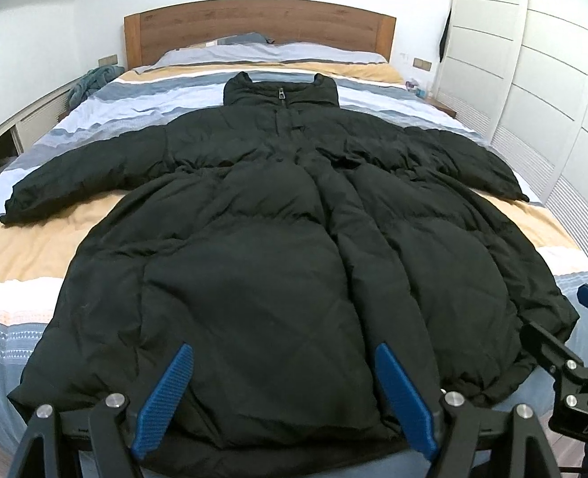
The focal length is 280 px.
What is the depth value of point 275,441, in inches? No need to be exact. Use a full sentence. The estimated depth of point 275,441 from the camera is 5 inches.
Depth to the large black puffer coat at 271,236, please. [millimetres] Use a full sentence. The large black puffer coat at 271,236 lies at roughly 216 millimetres from the camera.
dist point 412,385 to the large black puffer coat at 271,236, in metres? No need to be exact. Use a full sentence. In the real scene, point 412,385 and the large black puffer coat at 271,236 are separated by 0.16 metres, point to point.
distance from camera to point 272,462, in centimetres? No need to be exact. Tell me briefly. Point 272,462 has a depth from the camera of 12 centimetres.
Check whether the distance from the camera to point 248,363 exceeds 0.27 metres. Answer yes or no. No
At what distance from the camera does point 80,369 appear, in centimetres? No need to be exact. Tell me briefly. The camera is separated from point 80,369 by 12 centimetres.
